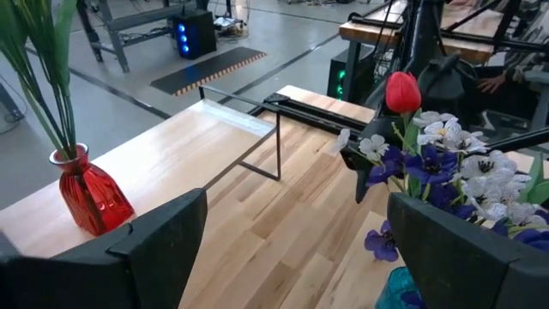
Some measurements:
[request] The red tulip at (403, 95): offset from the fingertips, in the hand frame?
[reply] right 5.0in, then up 0.6in, then forward 8.3in
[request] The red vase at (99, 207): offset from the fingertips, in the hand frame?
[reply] left 8.7in, then down 4.4in, then forward 7.5in
